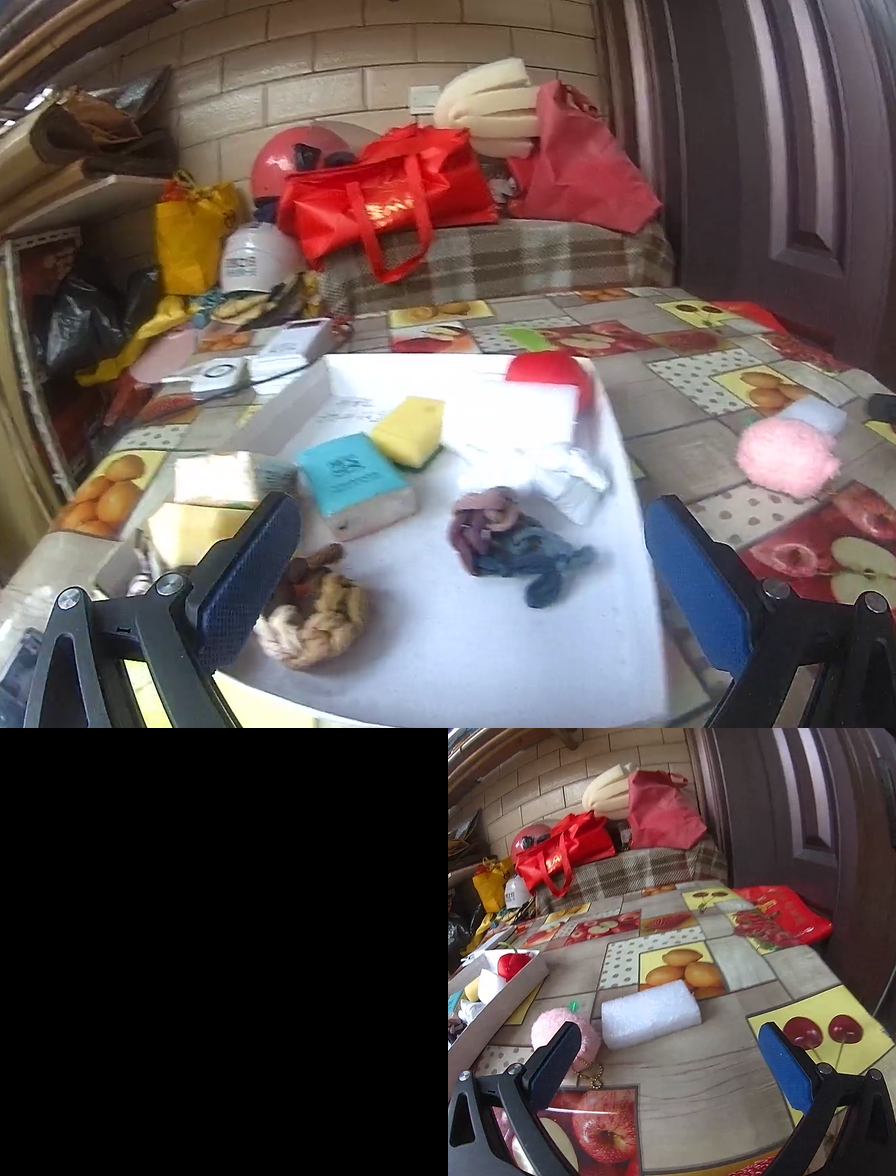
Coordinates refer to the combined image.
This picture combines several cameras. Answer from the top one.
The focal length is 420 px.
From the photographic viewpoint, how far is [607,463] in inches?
8.98

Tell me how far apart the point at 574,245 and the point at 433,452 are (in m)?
0.626

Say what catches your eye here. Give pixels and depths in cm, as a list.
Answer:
- white tray [450, 674]: 13.6 cm

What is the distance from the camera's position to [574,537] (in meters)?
0.205

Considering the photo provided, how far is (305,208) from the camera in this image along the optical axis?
71.3cm

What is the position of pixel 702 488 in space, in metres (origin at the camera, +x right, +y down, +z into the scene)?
(0.168, 0.081, 0.229)

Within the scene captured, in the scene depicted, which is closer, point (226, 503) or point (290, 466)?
point (226, 503)

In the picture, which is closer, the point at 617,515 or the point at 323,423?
the point at 617,515

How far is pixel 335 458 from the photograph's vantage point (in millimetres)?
244

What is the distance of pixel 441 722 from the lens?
11.6cm

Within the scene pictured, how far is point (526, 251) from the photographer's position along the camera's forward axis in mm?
788

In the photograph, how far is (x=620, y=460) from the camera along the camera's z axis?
20.7 cm

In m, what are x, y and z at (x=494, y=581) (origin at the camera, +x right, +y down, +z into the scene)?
(0.022, 0.106, 0.183)

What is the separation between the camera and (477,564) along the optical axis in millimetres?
182

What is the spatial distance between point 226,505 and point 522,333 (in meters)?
0.436

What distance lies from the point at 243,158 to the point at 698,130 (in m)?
1.134

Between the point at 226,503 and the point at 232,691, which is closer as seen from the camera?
the point at 232,691

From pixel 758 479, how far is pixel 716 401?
141 millimetres
